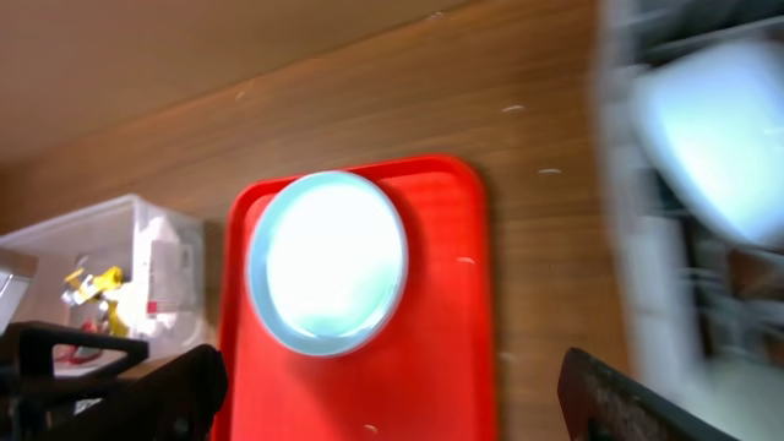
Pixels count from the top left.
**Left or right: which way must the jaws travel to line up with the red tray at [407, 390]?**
right

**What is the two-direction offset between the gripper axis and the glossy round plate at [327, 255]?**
6.5 centimetres left, 13.6 centimetres down

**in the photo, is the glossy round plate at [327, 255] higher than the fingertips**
yes

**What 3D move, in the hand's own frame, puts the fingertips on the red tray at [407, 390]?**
1.6 centimetres right, 21.9 centimetres down, 19.1 centimetres forward

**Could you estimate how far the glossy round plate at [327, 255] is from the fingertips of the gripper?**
32.7 centimetres

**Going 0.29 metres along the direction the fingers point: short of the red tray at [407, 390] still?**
no

